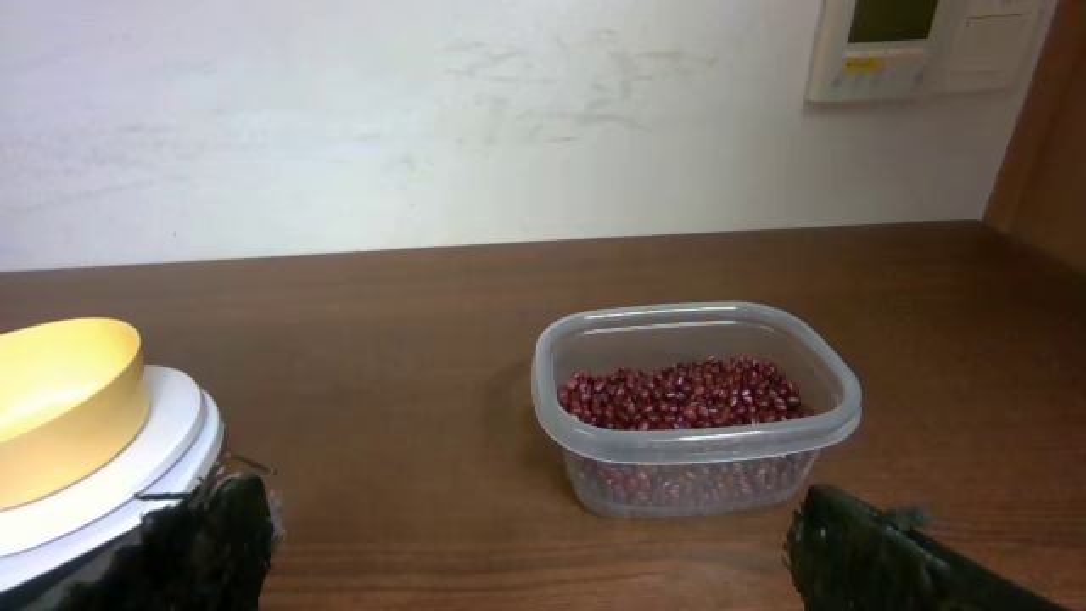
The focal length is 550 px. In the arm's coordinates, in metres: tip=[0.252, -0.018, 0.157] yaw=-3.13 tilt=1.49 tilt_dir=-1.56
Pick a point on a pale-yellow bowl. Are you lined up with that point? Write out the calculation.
Pale-yellow bowl: pixel (73, 442)
Spot straight below the gripper: below the image
Error right in the image ≈ -0.231 m
Error up in the image ≈ 0.131 m
Image right, in the arm's axes = (cos(yaw), sin(yaw)) = (cos(-3.13), sin(-3.13)) = (-1.000, -0.012)
Image up, in the arm's axes = (-sin(yaw), cos(yaw)) = (0.012, -1.000)
Move = error right · image right + error up · image up = -0.231 · (-1.000, -0.012) + 0.131 · (0.012, -1.000) = (0.233, -0.128) m
New position = tip + move = (0.252, -0.018) + (0.233, -0.128) = (0.485, -0.146) m
Length of the move = √(0.233² + (-0.128)²) = 0.266 m
Lined up (within 0.02 m)? 0.266 ≥ 0.02, so no
